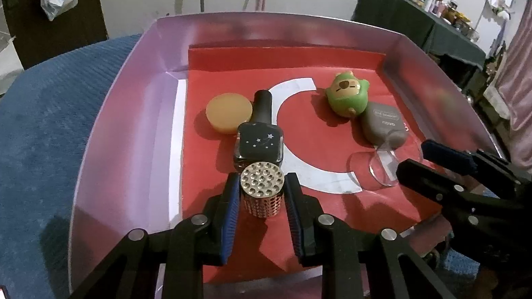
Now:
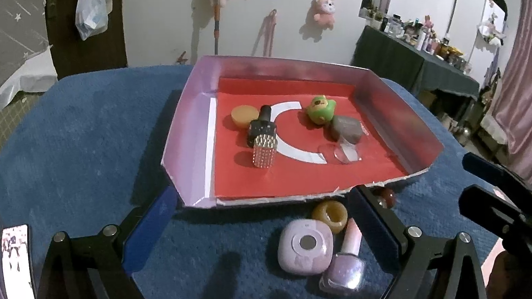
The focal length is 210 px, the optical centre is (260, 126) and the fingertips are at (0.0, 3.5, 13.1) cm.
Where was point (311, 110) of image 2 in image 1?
[334, 96]
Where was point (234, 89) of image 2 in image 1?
[214, 63]
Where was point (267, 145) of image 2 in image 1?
[266, 186]
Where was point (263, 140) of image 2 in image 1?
[259, 174]
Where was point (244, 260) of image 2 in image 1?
out of view
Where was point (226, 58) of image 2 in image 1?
[198, 17]
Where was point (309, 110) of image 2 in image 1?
[331, 95]
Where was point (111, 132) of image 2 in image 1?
[50, 153]
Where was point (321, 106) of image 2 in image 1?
[350, 91]
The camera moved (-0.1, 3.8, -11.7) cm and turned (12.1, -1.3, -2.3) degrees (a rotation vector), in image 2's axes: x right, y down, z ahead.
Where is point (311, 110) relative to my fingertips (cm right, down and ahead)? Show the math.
Same point in image 1: (334, 96)
Lens distortion: small
With the camera's turn undone = (334, 96) rotated by (-12.1, 1.3, 2.3) degrees = (339, 144)
Disparity in y = 144 - 110 = 34 px
Pixels from centre = 144 - 126 = 18 px
Depth = (focal length * move down - pixels from centre * move ahead) / disparity = (210 * 3.8 - 18 * (-11.7)) / 34 = (798 - (-210.6)) / 34 = 1008.6 / 34 = 29.7 cm
Right of the camera = (x - centre x) * depth / focal length = (311 - 260) * 29.7 / 210 = 7.2 cm
Down from the camera = (y - centre y) * depth / focal length = (110 - 126) * 29.7 / 210 = -2.3 cm
Offset = (right, down, depth) - fingertips = (7.2, -2.3, 29.7) - (0.0, 3.5, 13.1) = (7.2, -5.8, 16.6) cm
Between the fingers? no
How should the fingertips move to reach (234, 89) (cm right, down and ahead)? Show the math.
Same point in image 1: (214, 63)
Lens distortion: too large to triangulate
Estimated depth ≈ 34.2 cm
Right of the camera ≈ -4.3 cm
Down from the camera ≈ -6.2 cm
Offset = (right, down, depth) - fingertips = (-4.3, -6.2, 34.2) - (0.0, 3.5, 13.1) = (-4.3, -9.7, 21.1) cm
Between the fingers? no
